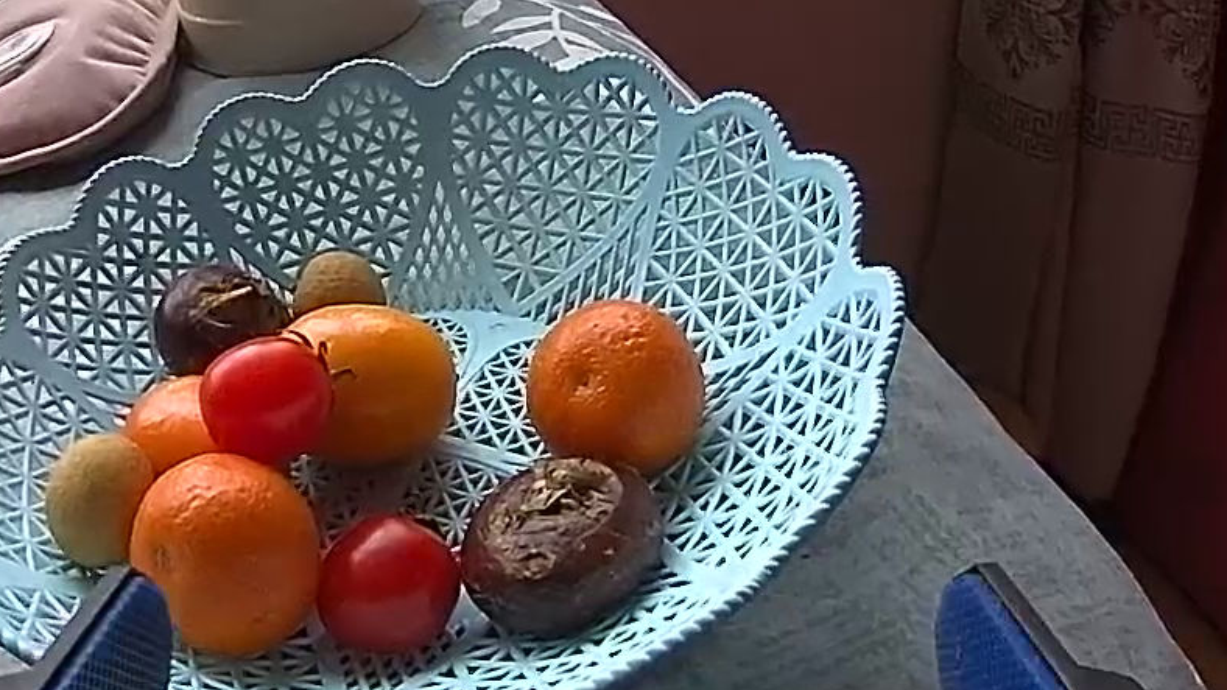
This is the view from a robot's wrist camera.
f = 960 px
In terms of distance from the viewer, the red tomato @ (386, 584) is, compared with the light blue lattice basket @ (508, 192), closer.
In this shot, the vertical image direction of the red tomato @ (386, 584) with respect to the light blue lattice basket @ (508, 192) is down.
